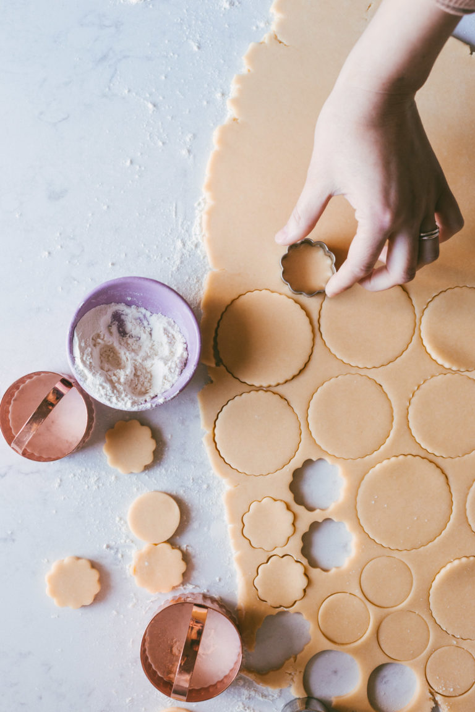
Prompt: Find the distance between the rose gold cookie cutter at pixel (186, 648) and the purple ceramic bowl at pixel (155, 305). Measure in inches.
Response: 10 in.

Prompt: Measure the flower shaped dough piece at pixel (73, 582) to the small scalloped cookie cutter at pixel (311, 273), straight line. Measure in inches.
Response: 12 in.

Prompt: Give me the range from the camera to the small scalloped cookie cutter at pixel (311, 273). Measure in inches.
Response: 22 in.

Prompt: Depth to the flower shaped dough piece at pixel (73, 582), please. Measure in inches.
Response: 22 in.

